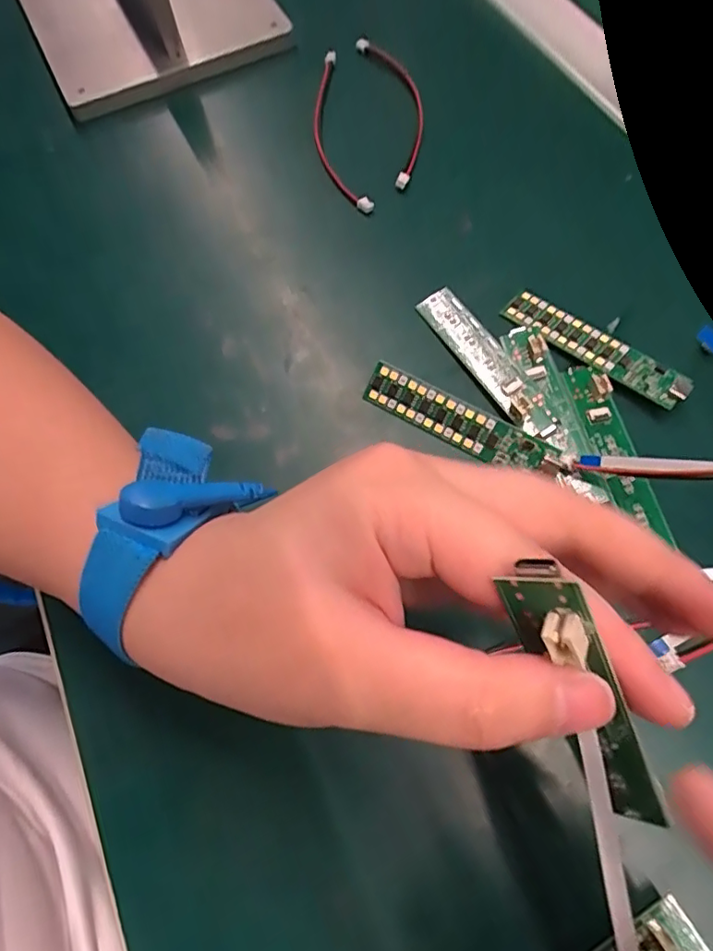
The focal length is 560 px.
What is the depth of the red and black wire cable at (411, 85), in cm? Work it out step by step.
Edge pixels: (362, 37), (405, 191)
Real size ≈ 8.9 cm
Apparent size = √((405 - 362)² + (191 - 37)²) = 160 px
Depth = focal length · real size / apparent size = 560 · 8.9 / 160 = 31.1 cm
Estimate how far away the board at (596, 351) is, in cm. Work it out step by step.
Edge pixels: (511, 300), (686, 399)
Real size ≈ 8.6 cm
Apparent size = √((686 - 511)² + (399 - 300)²) = 201 px
Depth = focal length · real size / apparent size = 560 · 8.6 / 201 = 24.0 cm
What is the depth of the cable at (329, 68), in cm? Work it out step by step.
Edge pixels: (327, 53), (368, 215)
Real size ≈ 9.2 cm
Apparent size = √((368 - 327)² + (215 - 53)²) = 167 px
Depth = focal length · real size / apparent size = 560 · 9.2 / 167 = 30.9 cm
